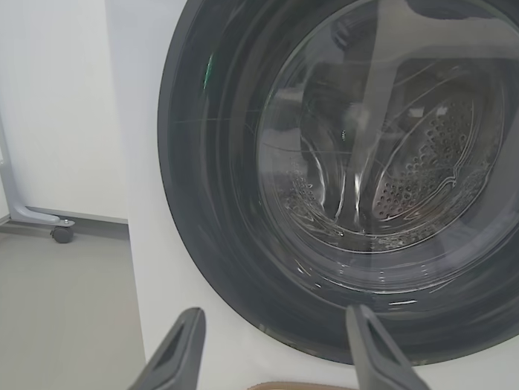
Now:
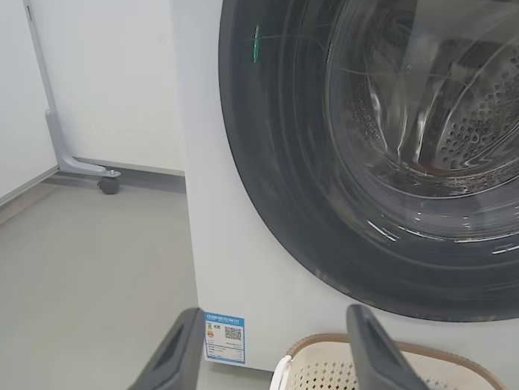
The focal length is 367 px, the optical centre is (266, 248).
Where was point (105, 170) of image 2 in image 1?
[58, 220]
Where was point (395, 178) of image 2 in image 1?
[329, 235]
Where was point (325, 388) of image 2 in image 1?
out of view
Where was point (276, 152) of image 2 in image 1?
[216, 214]
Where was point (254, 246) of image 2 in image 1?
[200, 299]
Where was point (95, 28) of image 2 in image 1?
[53, 85]
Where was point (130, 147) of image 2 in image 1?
[85, 197]
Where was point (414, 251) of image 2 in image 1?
[347, 302]
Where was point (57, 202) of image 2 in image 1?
[7, 250]
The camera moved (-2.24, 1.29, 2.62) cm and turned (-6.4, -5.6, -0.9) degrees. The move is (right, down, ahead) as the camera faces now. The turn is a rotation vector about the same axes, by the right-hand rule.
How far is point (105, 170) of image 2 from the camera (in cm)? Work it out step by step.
Same point in image 1: (58, 220)
Lens distortion: small
With the camera's turn undone = (58, 220) rotated by (6.4, 5.6, 0.9) degrees = (101, 178)
Disparity in y = 178 - 170 = 8 px, too small to triangulate
Depth by eye ≈ 101.9 cm
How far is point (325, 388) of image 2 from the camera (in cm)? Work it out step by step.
Same point in image 1: out of view, so can't triangulate
Depth by eye ≈ 50.6 cm
